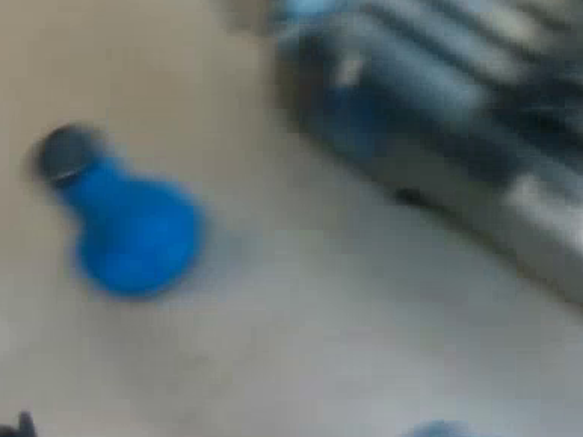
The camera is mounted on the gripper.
### Would turning the camera right swing it toward or away from the blue tamper?
away from

### From the middle of the image, which direction, right or left, should a sideways sweep go so that it reaches the border having never met the blue tamper?
right

### Would the drip tray seen at (568, 97) sit on the right once the photo is rotated through 180 degrees?
no

### To bring the drip tray seen at (568, 97) to the middle of the view, should the image content be dragged left or right?
left

